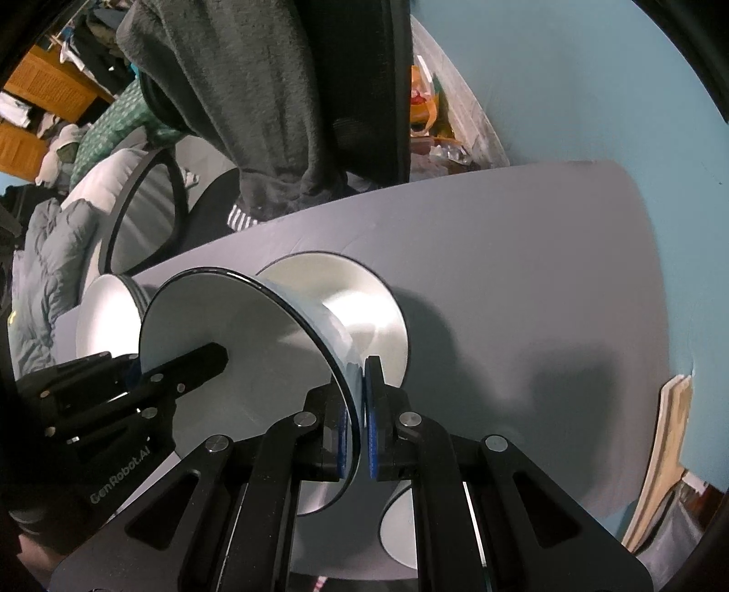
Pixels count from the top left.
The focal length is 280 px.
Assess if the surface at (481, 375) is at a larger distance from the camera than the surface at (131, 208).
no
What's farther from the viewpoint: the surface at (194, 303) or the surface at (139, 303)?
surface at (139, 303)
Does the surface at (270, 258) lie beyond 0.5 metres of the camera?
no
